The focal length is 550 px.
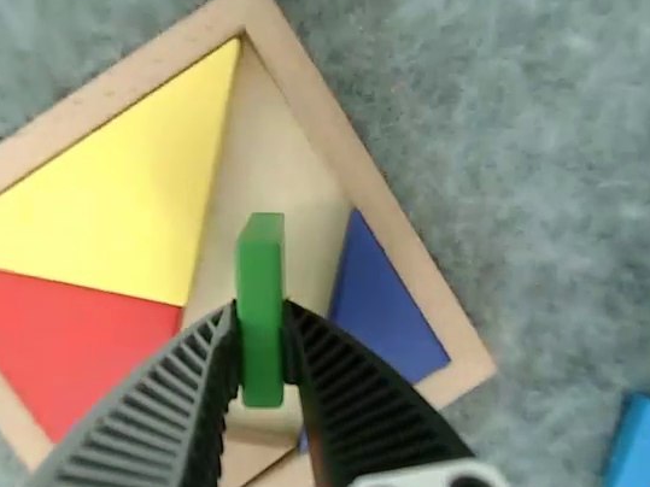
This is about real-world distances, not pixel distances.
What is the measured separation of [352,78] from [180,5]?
0.037 meters

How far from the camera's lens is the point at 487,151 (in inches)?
4.74

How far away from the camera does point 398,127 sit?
11.7cm

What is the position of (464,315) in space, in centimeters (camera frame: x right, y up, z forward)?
(3.2, -1.6, 12.6)

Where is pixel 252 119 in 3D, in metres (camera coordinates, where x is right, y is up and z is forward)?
(-0.015, 0.026, 0.113)

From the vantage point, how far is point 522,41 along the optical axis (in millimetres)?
115

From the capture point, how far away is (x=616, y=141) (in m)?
0.122

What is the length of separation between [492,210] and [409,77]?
0.113 feet

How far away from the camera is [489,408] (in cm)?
13.4

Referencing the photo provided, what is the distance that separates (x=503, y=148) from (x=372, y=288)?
1.64 inches

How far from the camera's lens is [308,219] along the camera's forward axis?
0.121 metres

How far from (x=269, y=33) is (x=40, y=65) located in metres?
0.047

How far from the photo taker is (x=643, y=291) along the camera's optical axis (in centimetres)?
13.1

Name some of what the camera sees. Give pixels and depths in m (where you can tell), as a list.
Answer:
- square wooden tray (317, 81): 0.111 m
- red triangle (50, 348)
- yellow triangle (112, 201)

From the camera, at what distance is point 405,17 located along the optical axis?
112 mm
